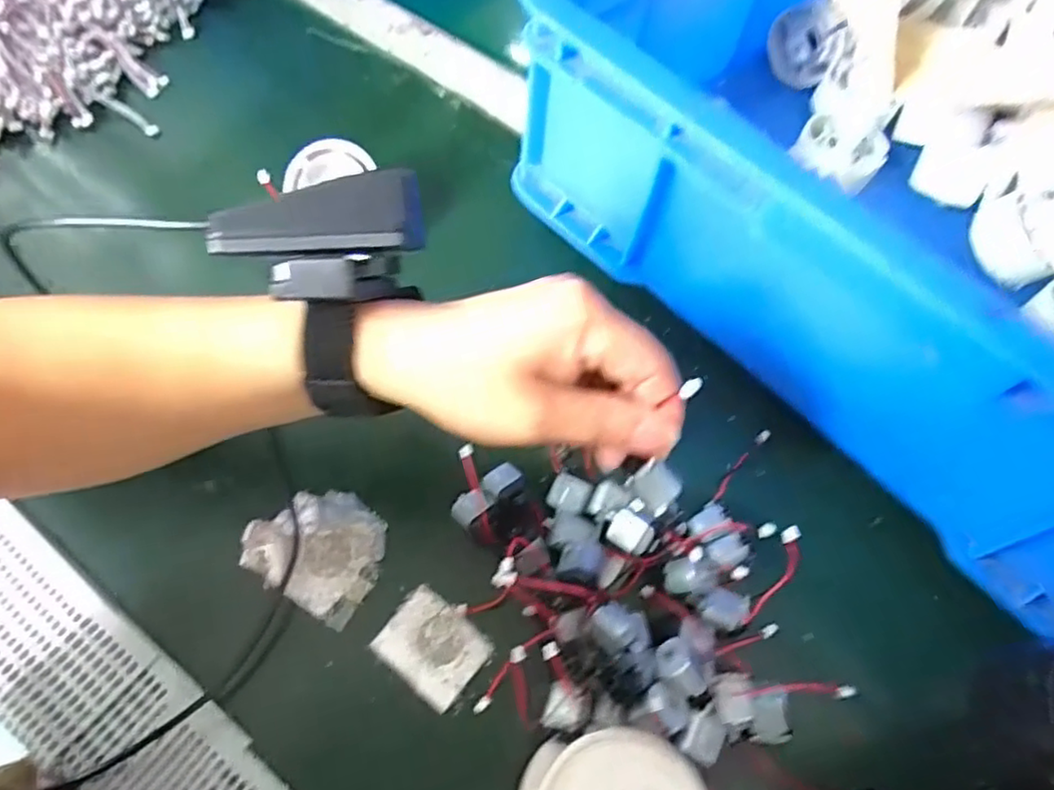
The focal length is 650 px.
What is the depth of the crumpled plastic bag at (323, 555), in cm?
32.0
